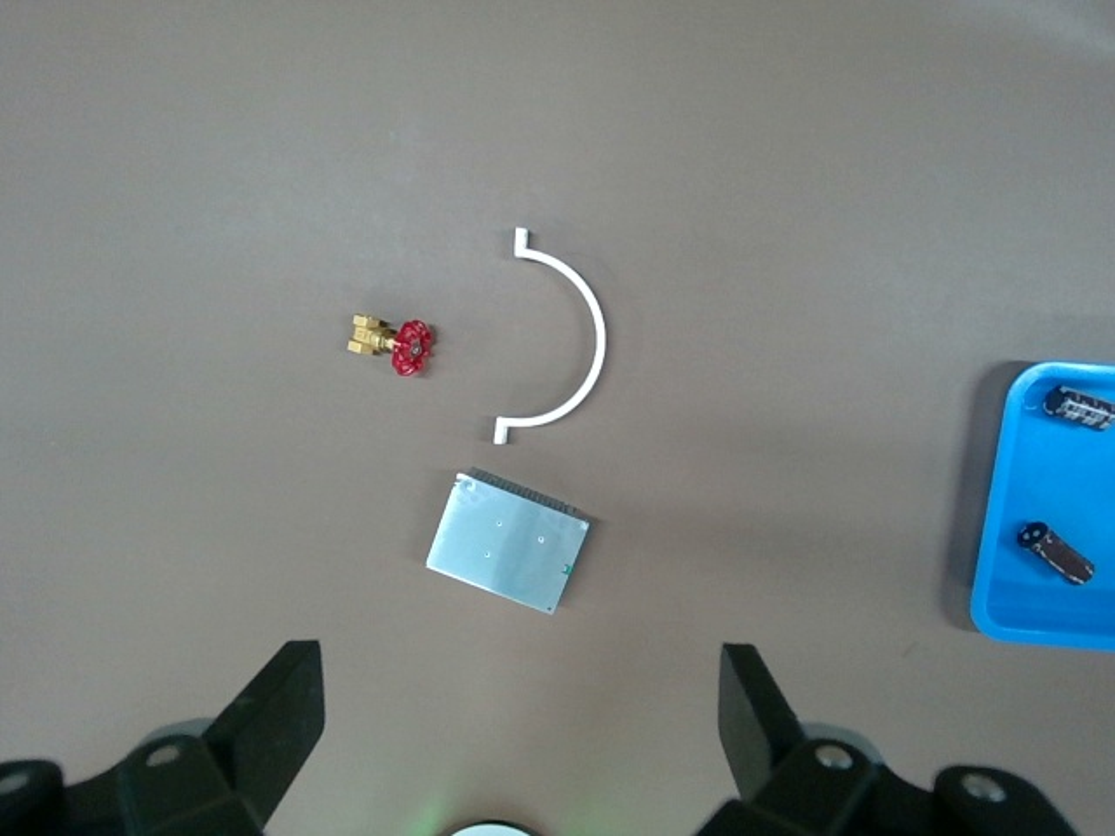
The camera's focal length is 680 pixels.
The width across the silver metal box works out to 13 cm.
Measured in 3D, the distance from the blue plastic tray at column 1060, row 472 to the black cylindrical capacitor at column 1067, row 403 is 8 cm.
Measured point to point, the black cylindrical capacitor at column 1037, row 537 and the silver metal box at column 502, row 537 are 49 cm apart.
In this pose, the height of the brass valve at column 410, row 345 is 4 cm.
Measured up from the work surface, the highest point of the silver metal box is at 3 cm.
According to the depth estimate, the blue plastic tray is 62 cm from the camera.
